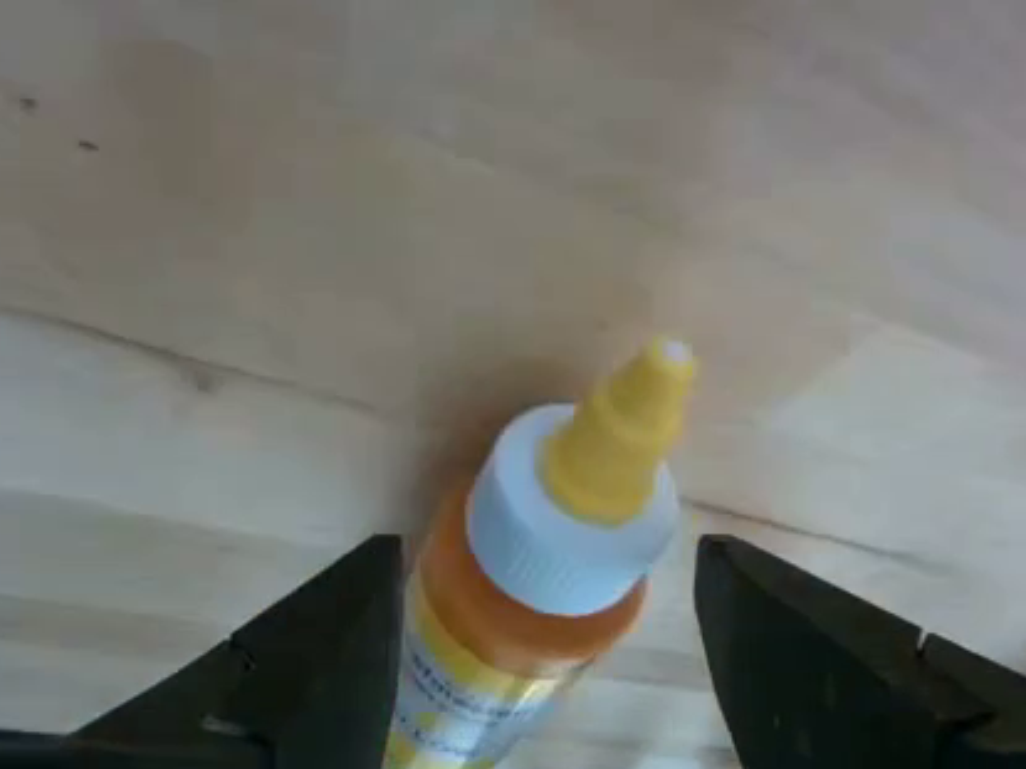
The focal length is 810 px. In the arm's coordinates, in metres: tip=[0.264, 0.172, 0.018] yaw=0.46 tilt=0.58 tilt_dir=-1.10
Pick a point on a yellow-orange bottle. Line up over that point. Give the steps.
Yellow-orange bottle: pixel (552, 532)
Spot straight below the gripper: (567, 577)
Error right in the picture ≈ -0.003 m
Error up in the picture ≈ 0.008 m
Picture right, in the arm's axes = (cos(yaw), sin(yaw)) = (cos(0.46), sin(0.46)) = (0.896, 0.444)
Picture up, in the arm's axes = (-sin(yaw), cos(yaw)) = (-0.444, 0.896)
Move = error right · picture right + error up · picture up = -0.003 · (0.896, 0.444) + 0.008 · (-0.444, 0.896) = (-0.006, 0.006) m
Goal = tip + move = (0.264, 0.172) + (-0.006, 0.006) = (0.258, 0.178) m
Distance to move = √((-0.006)² + 0.006²) = 0.008 m
Already lined up (within 0.02 m)? 0.008 < 0.02, so yes
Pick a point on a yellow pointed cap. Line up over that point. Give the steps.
Yellow pointed cap: pixel (602, 456)
Spot straight below the gripper: (567, 577)
Error right in the picture ≈ 0.004 m
Error up in the picture ≈ 0.016 m
Picture right, in the arm's axes = (cos(yaw), sin(yaw)) = (cos(0.46), sin(0.46)) = (0.896, 0.444)
Picture up, in the arm's axes = (-sin(yaw), cos(yaw)) = (-0.444, 0.896)
Move = error right · picture right + error up · picture up = 0.004 · (0.896, 0.444) + 0.016 · (-0.444, 0.896) = (-0.004, 0.016) m
Goal = tip + move = (0.264, 0.172) + (-0.004, 0.016) = (0.260, 0.188) m
Distance to move = √((-0.004)² + 0.016²) = 0.016 m
Already lined up (within 0.02 m)? 0.016 < 0.02, so yes
